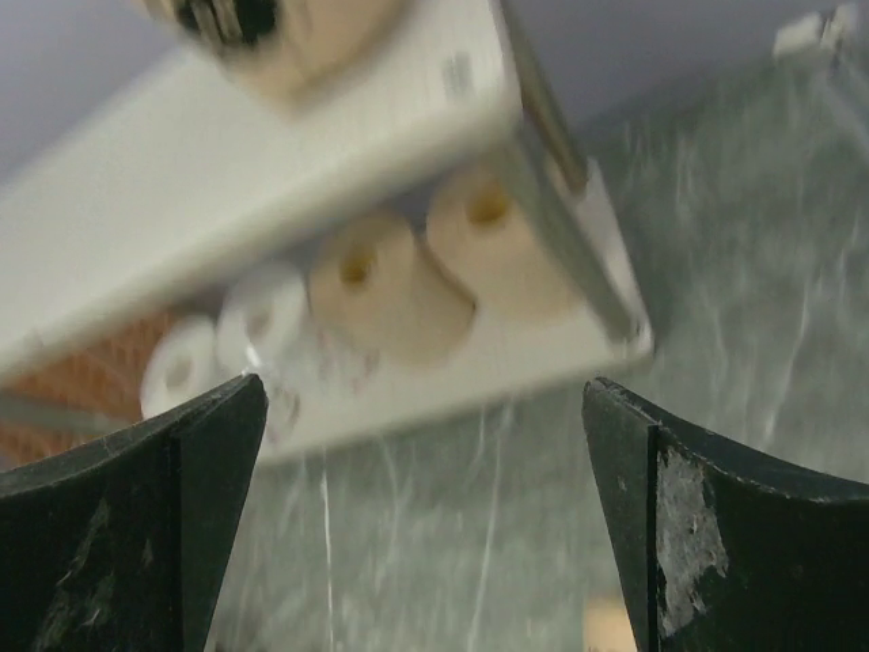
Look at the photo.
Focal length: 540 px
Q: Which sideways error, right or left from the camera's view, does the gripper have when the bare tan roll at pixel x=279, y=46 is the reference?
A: right
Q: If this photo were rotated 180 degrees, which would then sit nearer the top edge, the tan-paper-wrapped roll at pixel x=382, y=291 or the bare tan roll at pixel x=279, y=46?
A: the tan-paper-wrapped roll
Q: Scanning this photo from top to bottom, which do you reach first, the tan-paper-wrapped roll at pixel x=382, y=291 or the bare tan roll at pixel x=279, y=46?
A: the bare tan roll
